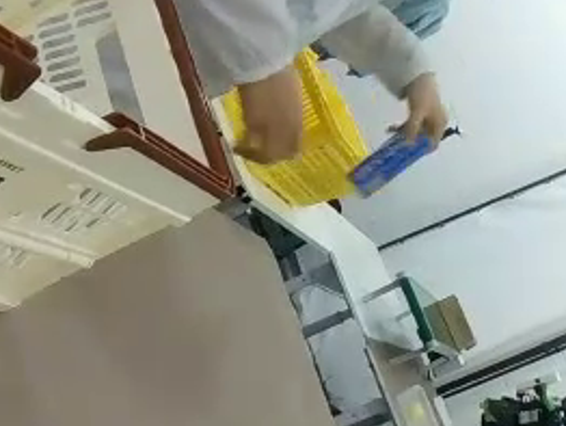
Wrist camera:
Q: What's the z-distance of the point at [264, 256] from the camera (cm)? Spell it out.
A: One hundred thirty-two centimetres.
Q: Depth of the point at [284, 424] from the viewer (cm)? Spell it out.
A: One hundred three centimetres.
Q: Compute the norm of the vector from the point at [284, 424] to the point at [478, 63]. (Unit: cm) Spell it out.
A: Three hundred ninety-six centimetres.
